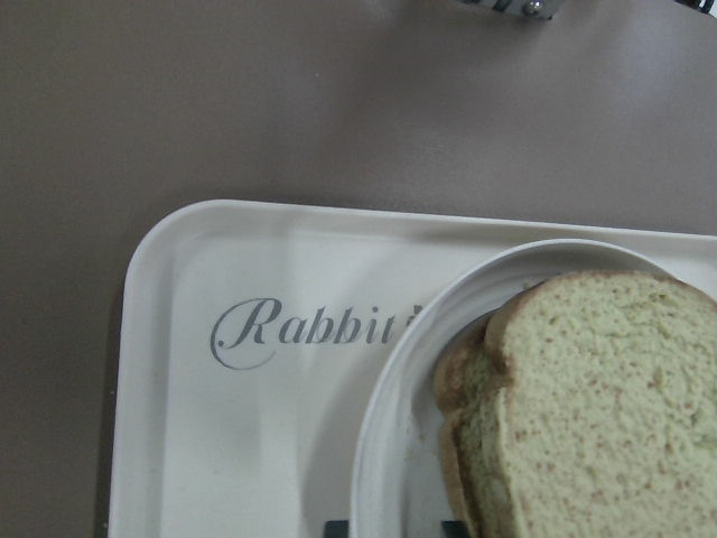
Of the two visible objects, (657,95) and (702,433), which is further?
(657,95)

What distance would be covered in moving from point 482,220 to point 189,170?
0.126 meters

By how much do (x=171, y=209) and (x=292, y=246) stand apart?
0.049 m

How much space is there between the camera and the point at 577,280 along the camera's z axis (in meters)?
0.183

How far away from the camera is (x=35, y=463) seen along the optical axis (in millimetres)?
177

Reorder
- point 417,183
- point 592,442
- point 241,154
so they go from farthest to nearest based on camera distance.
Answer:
point 417,183 → point 241,154 → point 592,442

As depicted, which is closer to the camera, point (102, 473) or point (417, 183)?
point (102, 473)

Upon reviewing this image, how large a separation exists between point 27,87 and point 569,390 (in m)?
0.226

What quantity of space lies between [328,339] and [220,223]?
0.207ft

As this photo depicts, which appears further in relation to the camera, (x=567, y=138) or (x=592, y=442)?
(x=567, y=138)

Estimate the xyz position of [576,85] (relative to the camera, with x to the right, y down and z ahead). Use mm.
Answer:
(117, -101, 281)

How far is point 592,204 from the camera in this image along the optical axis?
0.267 m

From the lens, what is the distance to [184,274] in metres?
0.199

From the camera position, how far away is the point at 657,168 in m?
0.287

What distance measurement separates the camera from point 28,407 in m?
0.179

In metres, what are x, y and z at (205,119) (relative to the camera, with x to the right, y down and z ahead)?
(-0.064, -0.063, 0.216)

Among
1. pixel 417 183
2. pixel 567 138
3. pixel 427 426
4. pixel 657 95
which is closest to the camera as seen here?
pixel 427 426

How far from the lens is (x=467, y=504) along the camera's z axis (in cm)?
17.0

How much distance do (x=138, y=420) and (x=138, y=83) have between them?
132 millimetres

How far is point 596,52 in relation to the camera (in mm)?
291

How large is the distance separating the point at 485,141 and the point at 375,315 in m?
0.106

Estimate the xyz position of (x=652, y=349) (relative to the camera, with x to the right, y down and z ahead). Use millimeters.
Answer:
(101, 27, 179)

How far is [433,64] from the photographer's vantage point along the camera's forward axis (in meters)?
0.256
